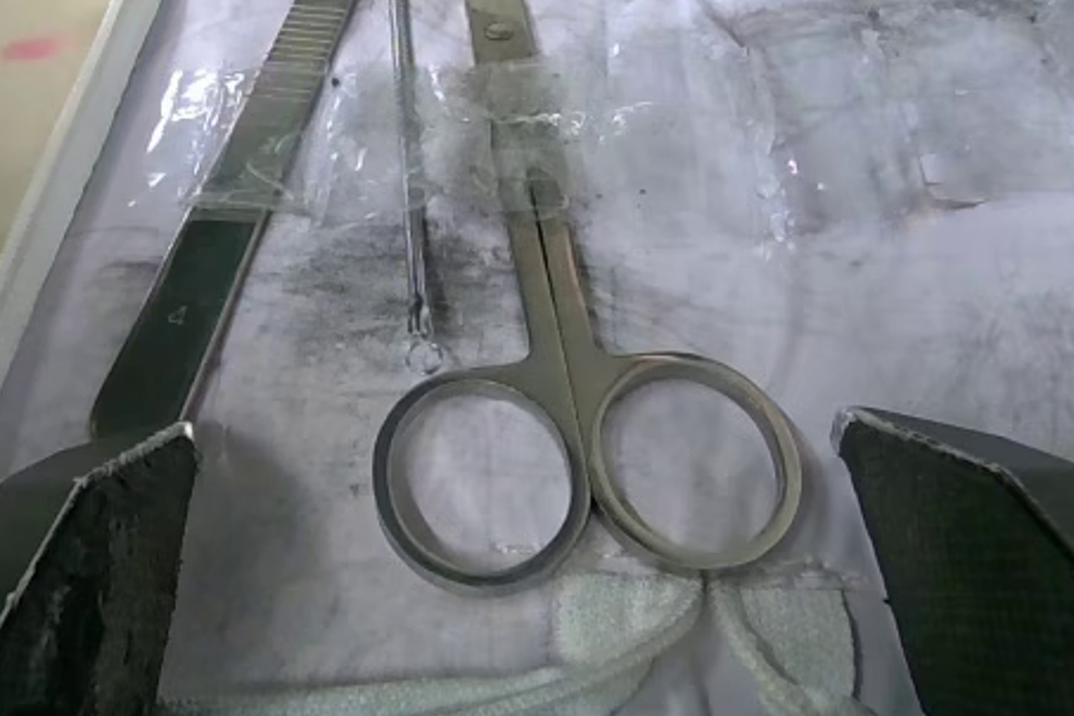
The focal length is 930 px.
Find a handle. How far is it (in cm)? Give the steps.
Location: (510, 382)
Edges: (377, 509), (581, 457)
Size in pixels = sqrt((581 - 377)**2 + (509 - 457)**2) = 211 px
Physical size ~ 2.2 cm
Distance = focal length * physical size / size in pixels = 930 * 2.2 / 211 = 9.7 cm
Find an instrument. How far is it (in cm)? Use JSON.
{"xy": [570, 382], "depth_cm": 10.3}
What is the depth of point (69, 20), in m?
0.151
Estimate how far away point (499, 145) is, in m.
0.125
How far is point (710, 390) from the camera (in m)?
0.104
